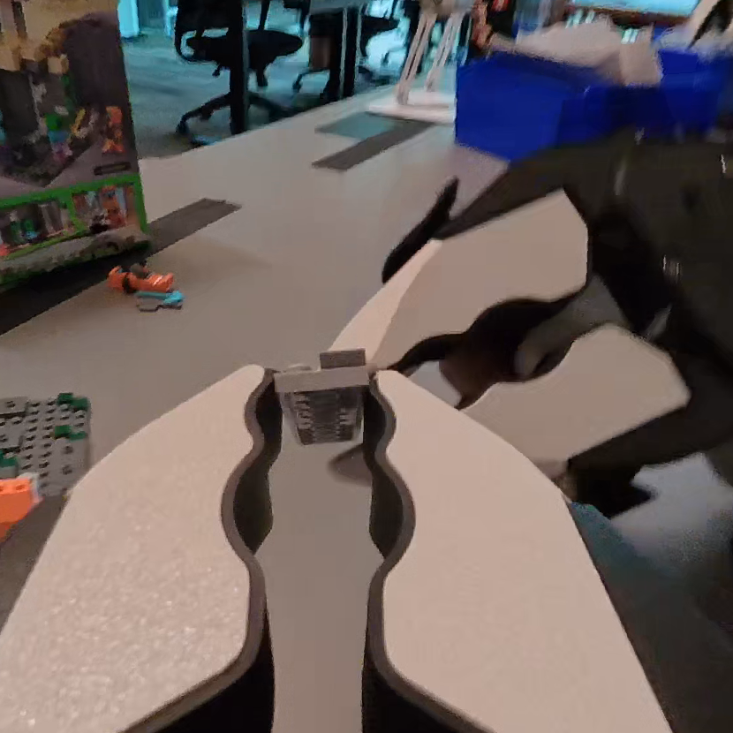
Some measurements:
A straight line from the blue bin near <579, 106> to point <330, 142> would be 31.4 cm long.
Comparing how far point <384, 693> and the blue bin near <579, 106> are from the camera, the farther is the blue bin near <579, 106>.
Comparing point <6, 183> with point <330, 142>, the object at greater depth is point <330, 142>.
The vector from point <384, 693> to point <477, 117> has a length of 99.2 cm.
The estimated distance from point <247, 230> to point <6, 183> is 21.4 cm.
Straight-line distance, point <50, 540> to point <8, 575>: 0.7 cm.
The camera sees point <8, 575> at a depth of 7.7 cm.
